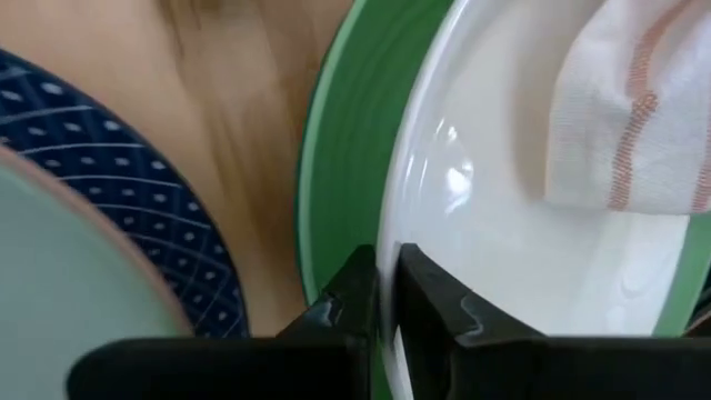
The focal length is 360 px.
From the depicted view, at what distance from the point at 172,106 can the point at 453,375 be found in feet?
0.399

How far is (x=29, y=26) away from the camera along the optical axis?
0.362 ft

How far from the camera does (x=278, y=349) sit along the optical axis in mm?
34

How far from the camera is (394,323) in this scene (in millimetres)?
94

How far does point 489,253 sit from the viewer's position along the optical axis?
140mm

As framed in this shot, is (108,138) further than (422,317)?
Yes

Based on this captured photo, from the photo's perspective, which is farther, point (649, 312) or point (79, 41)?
point (649, 312)

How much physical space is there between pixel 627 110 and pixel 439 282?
0.373 feet

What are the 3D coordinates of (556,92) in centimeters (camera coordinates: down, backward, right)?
(-4.1, -13.7, 7.7)

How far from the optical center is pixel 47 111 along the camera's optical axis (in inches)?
4.08

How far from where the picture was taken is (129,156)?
4.45 inches

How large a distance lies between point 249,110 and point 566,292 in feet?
0.518

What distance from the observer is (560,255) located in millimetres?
160

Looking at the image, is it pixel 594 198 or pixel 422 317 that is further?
pixel 594 198

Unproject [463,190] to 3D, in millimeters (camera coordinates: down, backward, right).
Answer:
(-4, -129, 39)

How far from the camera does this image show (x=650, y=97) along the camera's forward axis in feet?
0.431

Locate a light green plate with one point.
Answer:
(344, 167)
